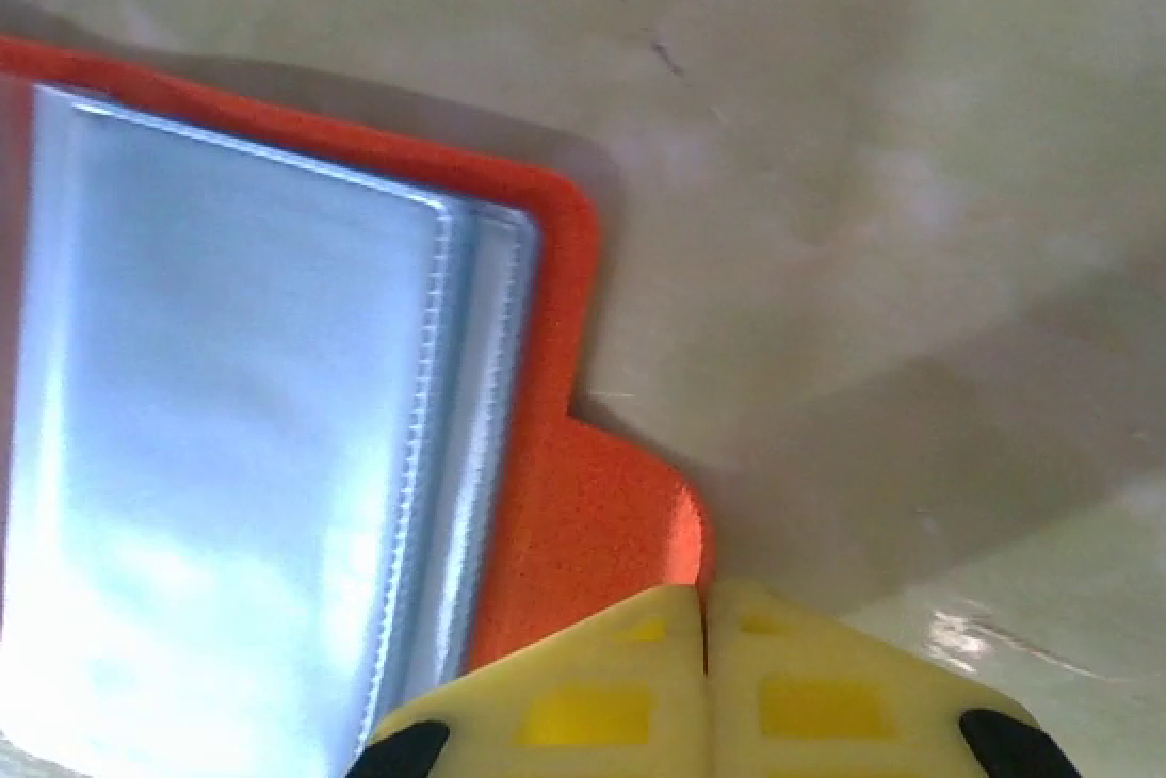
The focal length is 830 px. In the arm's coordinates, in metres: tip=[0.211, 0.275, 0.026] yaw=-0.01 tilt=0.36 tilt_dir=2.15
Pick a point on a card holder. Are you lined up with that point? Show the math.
Card holder: pixel (271, 337)
Going straight down, the gripper lands at: (727, 563)
Error right in the image ≈ -0.058 m
Error up in the image ≈ 0.031 m
Image right, in the arm's axes = (cos(yaw), sin(yaw)) = (cos(-0.01), sin(-0.01)) = (1.000, -0.010)
Image up, in the arm's axes = (-sin(yaw), cos(yaw)) = (0.010, 1.000)
Move = error right × image right + error up × image up = -0.058 × (1.000, -0.010) + 0.031 × (0.010, 1.000) = (-0.058, 0.032) m
New position = tip + move = (0.211, 0.275) + (-0.058, 0.032) = (0.153, 0.307) m
Distance to move = √((-0.058)² + 0.032²) = 0.066 m
Lined up (within 0.02 m)? 0.066 ≥ 0.02, so no
